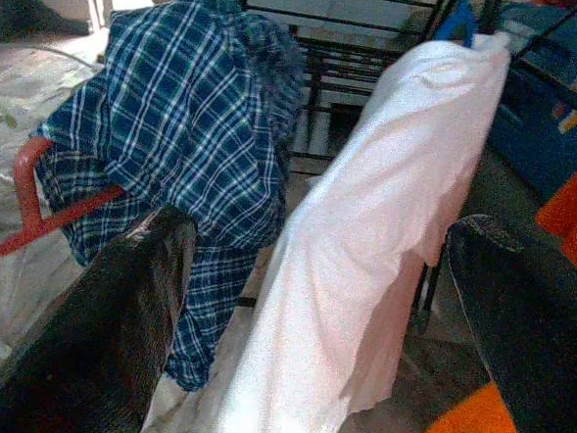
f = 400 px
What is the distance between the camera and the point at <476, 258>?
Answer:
8.7 centimetres
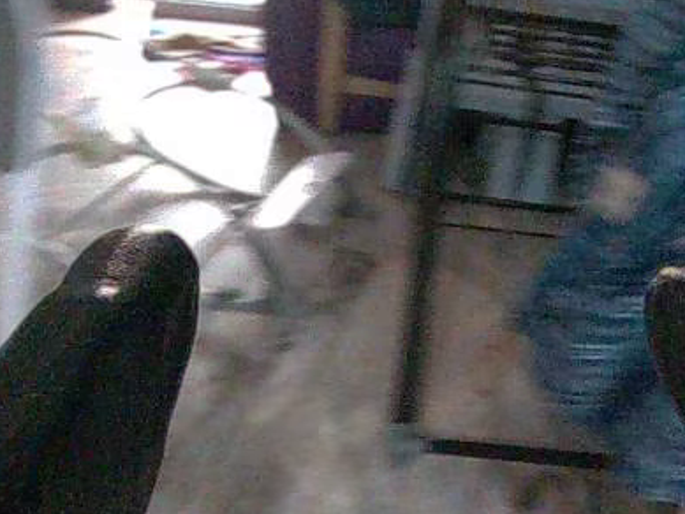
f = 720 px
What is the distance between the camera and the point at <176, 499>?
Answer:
91.5 centimetres
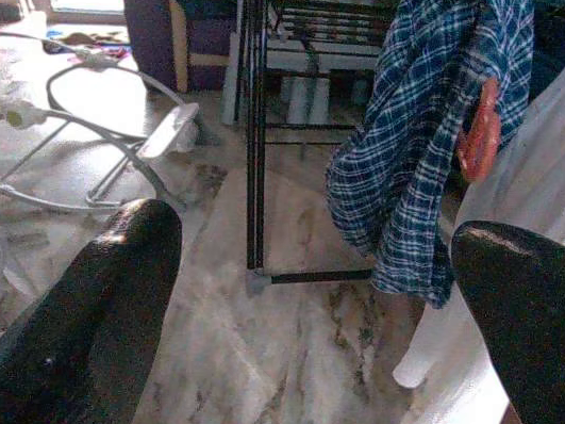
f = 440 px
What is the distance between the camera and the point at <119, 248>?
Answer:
7.4 centimetres
